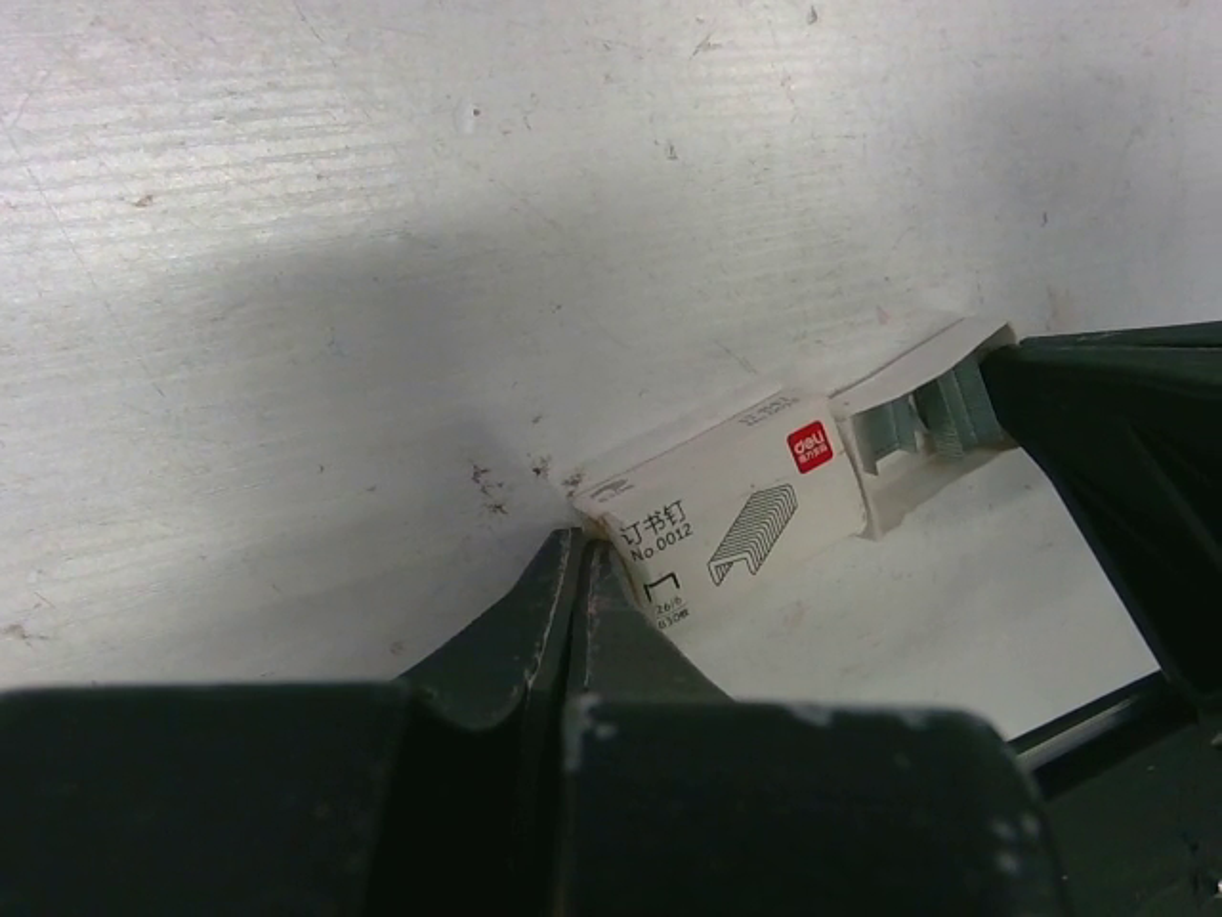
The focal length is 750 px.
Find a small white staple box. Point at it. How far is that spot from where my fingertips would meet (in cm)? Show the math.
Where the fingertips would meet: at (581, 553), depth ≈ 14.9 cm
Small white staple box: at (707, 520), depth ≈ 14.3 cm
Ahead = object depth − fingertip depth = 14.3 − 14.9 = -0.6 cm
Right of the fingertips ≈ 2.4 cm
Down from the fingertips ≈ -0.7 cm
Straight-line distance = √(ahead² + right² + down²) = √((-0.6)² + 2.4² + (-0.7)²) = 2.6 cm
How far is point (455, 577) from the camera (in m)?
0.145
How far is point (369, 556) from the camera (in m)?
0.138
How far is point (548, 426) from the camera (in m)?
0.144
